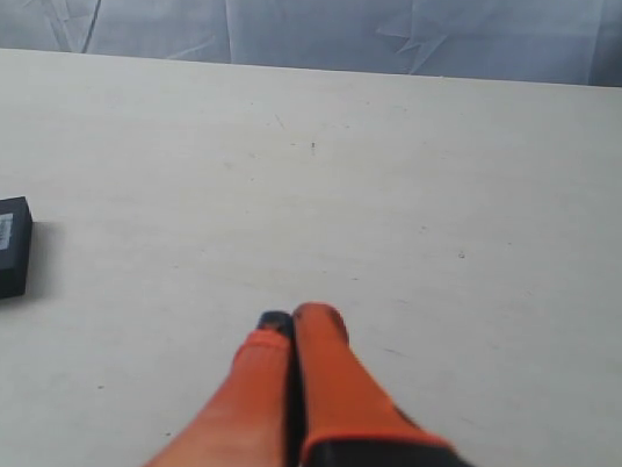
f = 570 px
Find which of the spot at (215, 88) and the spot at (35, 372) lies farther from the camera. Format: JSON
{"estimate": "spot at (215, 88)"}
